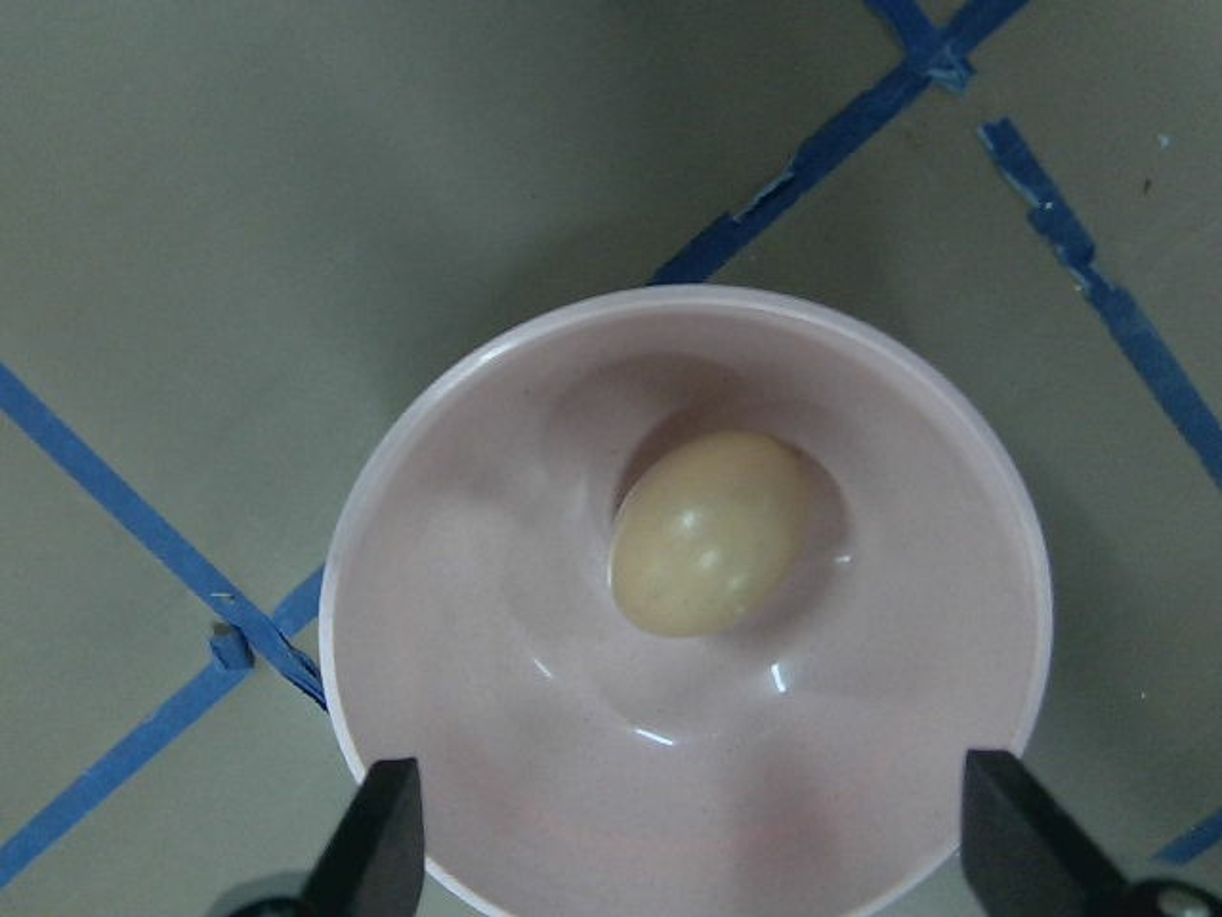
To pick up the egg, how wide is it across, in inches?
About 1.8 inches.
